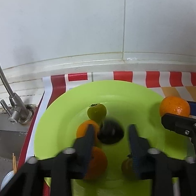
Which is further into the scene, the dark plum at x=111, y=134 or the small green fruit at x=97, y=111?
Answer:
The small green fruit
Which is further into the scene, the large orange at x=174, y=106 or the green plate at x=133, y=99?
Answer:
The green plate
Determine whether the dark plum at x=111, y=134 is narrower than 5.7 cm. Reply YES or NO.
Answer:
YES
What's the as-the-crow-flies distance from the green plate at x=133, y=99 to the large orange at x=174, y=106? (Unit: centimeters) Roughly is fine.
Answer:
About 9 cm
